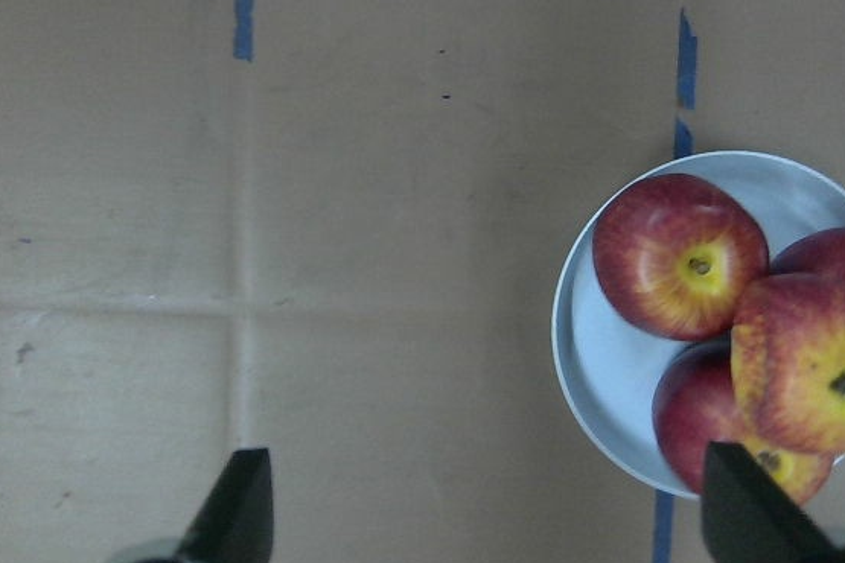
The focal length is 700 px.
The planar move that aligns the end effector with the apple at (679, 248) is 9.7 cm right and 2.6 cm up.
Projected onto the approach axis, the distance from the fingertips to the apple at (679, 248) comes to 15.3 cm.
